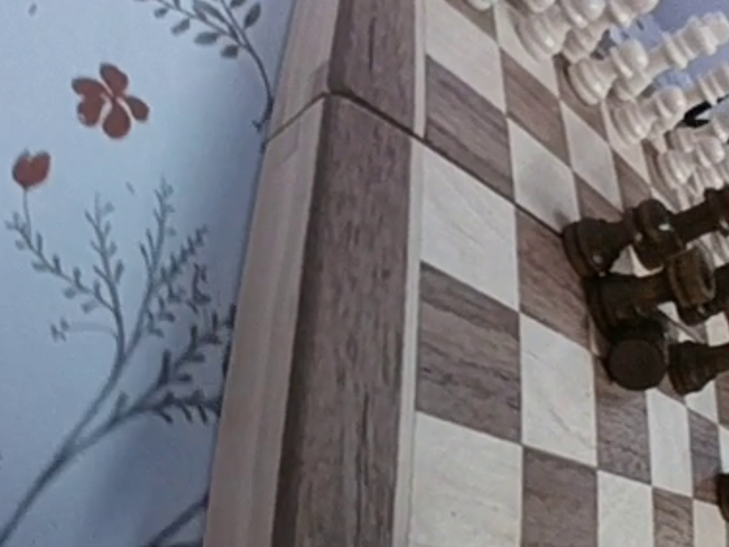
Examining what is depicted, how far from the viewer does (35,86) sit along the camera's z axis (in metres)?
0.11

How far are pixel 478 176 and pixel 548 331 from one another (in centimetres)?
4.2

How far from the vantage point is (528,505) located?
133 millimetres

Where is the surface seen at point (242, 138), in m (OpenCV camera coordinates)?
(-0.026, -0.030, 0.141)

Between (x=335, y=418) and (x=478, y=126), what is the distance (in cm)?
9.8

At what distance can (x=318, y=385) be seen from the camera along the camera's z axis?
0.10 meters

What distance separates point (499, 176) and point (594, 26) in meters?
0.12

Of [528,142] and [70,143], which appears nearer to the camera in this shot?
[70,143]

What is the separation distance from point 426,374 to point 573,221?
83mm

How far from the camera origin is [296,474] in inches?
3.58

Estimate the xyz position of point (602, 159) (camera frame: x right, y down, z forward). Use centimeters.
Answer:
(8.4, -4.1, 22.2)

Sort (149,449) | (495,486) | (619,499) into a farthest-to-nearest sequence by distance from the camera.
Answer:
1. (619,499)
2. (495,486)
3. (149,449)

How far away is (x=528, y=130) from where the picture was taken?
0.19 meters

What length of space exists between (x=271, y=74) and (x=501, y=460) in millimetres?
103

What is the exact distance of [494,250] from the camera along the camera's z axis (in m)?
0.15

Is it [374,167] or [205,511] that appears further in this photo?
[374,167]

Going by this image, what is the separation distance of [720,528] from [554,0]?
0.671 feet

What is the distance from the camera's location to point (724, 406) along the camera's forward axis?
24.0cm

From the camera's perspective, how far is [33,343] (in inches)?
3.78

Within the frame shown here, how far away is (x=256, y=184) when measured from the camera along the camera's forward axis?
5.46 inches

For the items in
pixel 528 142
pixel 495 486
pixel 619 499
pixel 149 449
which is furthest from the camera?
pixel 528 142

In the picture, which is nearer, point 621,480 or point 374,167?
point 374,167

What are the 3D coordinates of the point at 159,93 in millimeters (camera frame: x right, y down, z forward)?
(-42, -38, 129)
